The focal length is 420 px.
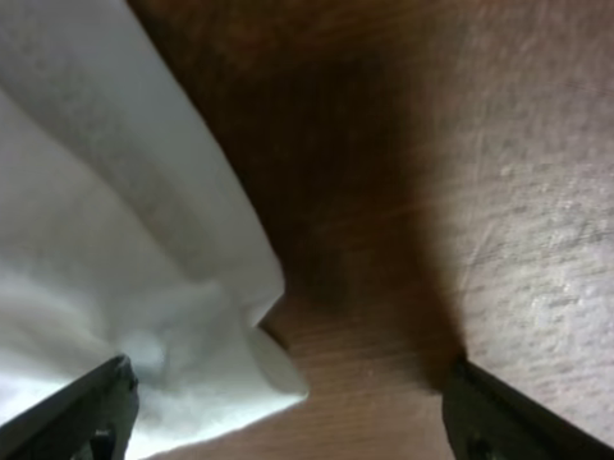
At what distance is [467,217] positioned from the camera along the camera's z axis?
0.080m

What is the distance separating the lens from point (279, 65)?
0.068 m

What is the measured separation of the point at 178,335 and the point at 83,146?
0.142 feet

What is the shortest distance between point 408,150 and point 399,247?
0.78 inches

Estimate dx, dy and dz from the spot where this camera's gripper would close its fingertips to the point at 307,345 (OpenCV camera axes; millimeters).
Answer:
(4, -8, 1)

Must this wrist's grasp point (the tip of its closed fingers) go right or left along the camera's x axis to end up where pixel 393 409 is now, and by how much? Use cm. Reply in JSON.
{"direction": "right", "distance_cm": 2.6}

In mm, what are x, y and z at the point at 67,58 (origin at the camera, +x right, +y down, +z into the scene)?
(-40, -29, 67)

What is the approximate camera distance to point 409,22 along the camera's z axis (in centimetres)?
6.5

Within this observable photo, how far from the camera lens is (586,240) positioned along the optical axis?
81 mm

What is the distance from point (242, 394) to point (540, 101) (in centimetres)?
8.3

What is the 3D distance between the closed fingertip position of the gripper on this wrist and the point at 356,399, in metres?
0.020

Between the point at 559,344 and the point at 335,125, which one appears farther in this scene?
the point at 559,344

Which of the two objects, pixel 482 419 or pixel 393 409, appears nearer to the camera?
pixel 482 419

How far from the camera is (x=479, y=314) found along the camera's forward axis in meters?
0.090

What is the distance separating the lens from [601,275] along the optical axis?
8.4 cm

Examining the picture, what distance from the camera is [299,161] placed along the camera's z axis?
76 millimetres

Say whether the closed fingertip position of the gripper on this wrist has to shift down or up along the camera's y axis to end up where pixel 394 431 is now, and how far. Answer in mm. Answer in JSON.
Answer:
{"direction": "down", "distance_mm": 18}

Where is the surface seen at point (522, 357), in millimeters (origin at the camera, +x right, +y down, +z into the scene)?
(48, 29, 95)

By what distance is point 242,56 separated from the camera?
68 mm

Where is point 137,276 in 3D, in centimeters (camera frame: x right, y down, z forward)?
(-3.5, 1.0, 8.4)

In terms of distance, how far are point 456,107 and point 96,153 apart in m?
0.064

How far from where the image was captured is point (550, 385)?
0.099 meters

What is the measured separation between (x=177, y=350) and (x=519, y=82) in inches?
3.31
